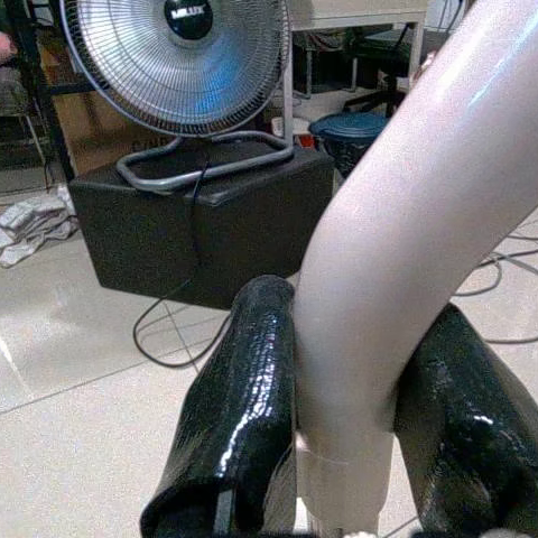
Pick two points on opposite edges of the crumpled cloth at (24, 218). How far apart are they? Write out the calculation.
Actual size ~ 13.6 cm
Edges: (16, 202), (39, 246)
Size in pixels = sqrt((39 - 16)**2 + (246 - 202)**2) = 50 px
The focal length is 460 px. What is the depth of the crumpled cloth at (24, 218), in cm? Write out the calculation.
Depth = focal length * actual size / size in pixels = 460 * 13.6 / 50 = 125.1 cm
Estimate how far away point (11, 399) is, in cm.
83.4
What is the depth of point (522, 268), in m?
1.162
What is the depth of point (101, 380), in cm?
86.8
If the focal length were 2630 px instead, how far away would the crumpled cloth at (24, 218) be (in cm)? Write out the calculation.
Depth = focal length * actual size / size in pixels = 2630 * 13.6 / 50 = 715.4 cm
